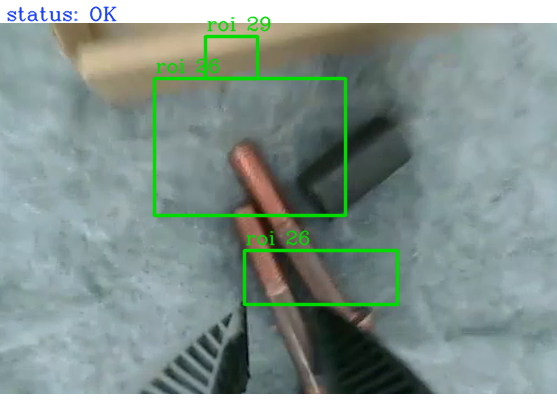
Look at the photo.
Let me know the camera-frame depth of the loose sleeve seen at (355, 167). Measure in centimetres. about 14.0 centimetres
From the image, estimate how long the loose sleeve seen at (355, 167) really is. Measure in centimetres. about 3.3 centimetres
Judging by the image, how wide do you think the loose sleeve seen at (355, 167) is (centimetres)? about 1.7 centimetres
